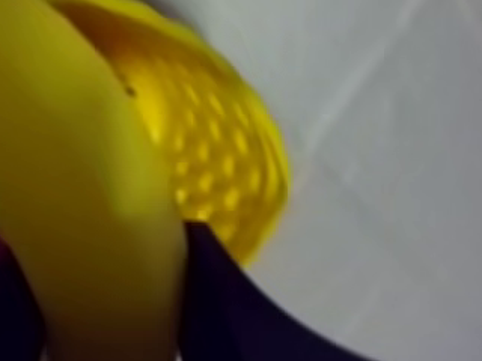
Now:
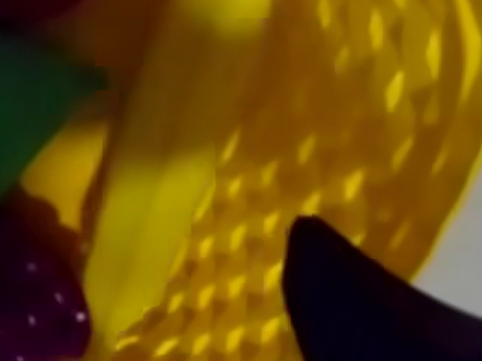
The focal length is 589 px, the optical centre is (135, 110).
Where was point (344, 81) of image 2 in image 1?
[205, 190]
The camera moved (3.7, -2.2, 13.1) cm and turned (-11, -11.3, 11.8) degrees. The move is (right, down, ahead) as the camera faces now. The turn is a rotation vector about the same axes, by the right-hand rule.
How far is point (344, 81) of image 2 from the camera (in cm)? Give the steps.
In image 1: (205, 190)
Lens distortion: too large to triangulate
Estimated depth ≈ 16.9 cm
